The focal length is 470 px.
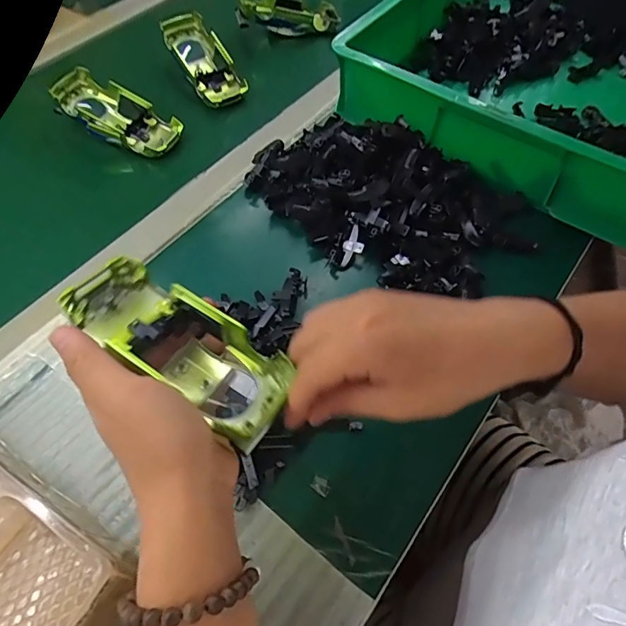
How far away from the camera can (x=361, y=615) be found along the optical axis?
0.889 feet

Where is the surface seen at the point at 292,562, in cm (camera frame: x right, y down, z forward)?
(-1.2, 15.2, 28.5)

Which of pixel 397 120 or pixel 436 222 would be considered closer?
pixel 436 222

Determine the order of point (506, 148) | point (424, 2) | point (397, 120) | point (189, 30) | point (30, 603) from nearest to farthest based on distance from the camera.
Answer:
point (30, 603)
point (506, 148)
point (397, 120)
point (424, 2)
point (189, 30)

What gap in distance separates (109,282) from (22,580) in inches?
7.10

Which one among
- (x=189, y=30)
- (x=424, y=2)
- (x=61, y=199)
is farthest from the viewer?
(x=61, y=199)

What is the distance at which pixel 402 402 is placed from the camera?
234mm

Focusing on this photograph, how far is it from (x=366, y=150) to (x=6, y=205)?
24.80 inches

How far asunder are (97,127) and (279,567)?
440 mm

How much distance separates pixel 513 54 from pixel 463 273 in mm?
326

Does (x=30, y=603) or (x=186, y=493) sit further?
(x=30, y=603)

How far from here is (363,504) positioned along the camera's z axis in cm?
30.4

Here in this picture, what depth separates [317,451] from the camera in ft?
1.043

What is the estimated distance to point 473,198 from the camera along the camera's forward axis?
430 millimetres

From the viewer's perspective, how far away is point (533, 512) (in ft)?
0.873

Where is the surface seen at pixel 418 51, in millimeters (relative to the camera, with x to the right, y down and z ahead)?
(125, -310, 553)

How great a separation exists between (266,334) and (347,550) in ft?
0.526

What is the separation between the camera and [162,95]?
20.53 inches

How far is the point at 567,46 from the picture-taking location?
0.547 metres

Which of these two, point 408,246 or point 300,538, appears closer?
point 300,538

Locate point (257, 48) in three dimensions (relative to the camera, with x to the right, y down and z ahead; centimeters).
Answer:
(-7.4, -35.4, 62.4)

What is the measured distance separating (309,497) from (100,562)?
4.94 inches

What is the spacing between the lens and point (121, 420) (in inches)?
8.08
